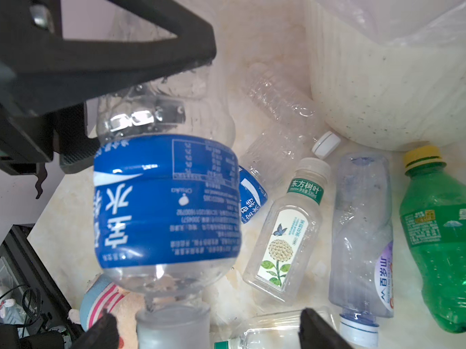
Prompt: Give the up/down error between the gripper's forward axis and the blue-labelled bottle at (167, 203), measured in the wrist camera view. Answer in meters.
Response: 0.049 m up

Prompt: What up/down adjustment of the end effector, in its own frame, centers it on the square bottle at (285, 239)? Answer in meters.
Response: 0.064 m down

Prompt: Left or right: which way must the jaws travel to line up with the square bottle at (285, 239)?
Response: right

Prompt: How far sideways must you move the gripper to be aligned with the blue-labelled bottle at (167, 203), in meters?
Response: 0.013 m to the left

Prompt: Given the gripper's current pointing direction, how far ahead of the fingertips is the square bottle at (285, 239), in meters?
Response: ~0.135 m

